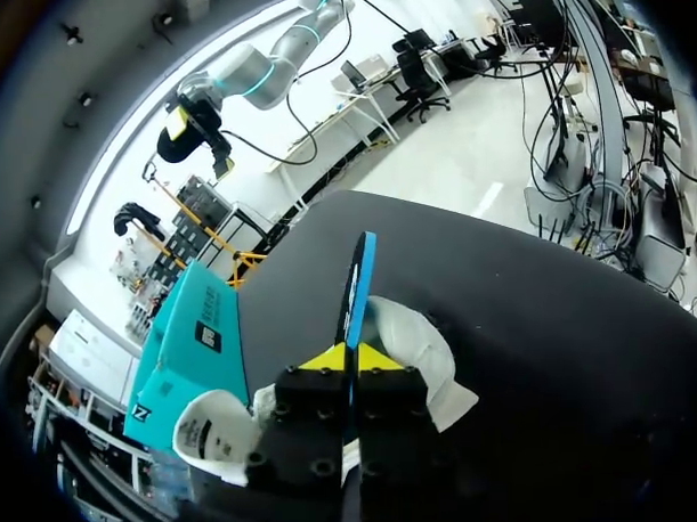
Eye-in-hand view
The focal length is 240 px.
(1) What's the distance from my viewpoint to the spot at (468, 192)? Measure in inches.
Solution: Around 55.3 inches.
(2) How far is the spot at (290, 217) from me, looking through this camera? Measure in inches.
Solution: The depth is 121.7 inches.
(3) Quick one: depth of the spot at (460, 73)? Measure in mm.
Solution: It's roughly 2836 millimeters from the lens.
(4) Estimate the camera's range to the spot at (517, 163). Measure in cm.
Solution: Its depth is about 123.0 centimeters.
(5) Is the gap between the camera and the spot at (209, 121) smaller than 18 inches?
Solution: yes
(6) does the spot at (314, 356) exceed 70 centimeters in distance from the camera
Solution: no
